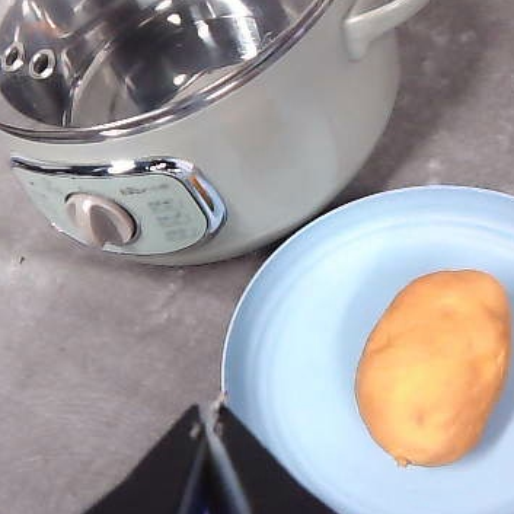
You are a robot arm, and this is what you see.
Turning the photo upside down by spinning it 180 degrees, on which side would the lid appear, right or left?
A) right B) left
A) right

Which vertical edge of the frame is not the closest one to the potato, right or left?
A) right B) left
B) left

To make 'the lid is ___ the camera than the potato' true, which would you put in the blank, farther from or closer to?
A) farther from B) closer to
A) farther from

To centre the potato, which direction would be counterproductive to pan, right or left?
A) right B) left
B) left

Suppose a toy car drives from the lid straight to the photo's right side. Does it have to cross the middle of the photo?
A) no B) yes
B) yes

